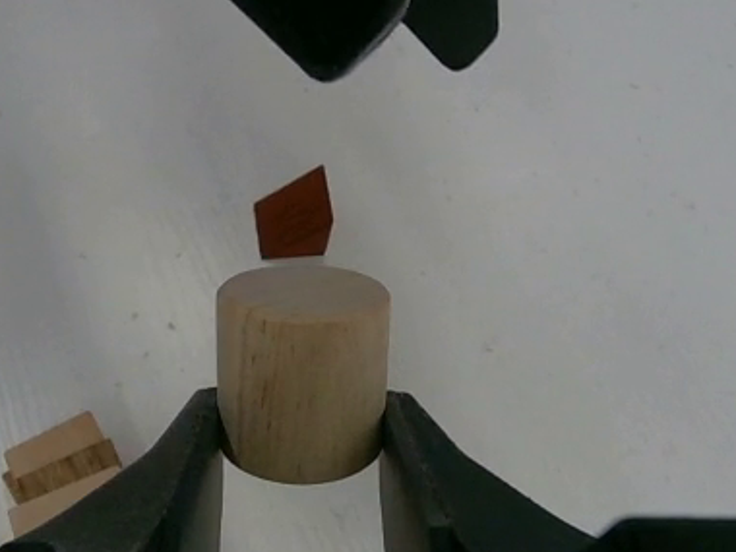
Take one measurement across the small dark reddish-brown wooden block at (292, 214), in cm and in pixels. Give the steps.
Actual size: about 3.2 cm
Edge pixels: (257, 220), (332, 209)
Size in the image = sqrt((332 - 257)^2 + (220 - 209)^2) = 76 px
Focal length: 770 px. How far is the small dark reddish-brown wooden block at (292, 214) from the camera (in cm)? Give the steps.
Distance from the camera = focal length * actual size / size in the image = 770 * 3.2 / 76 = 32.4 cm
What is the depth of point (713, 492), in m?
0.30
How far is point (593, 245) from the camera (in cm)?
33.6
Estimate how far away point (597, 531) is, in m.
0.29
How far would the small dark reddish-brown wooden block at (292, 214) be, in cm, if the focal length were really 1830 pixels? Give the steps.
Distance from the camera = focal length * actual size / size in the image = 1830 * 3.2 / 76 = 77.1 cm
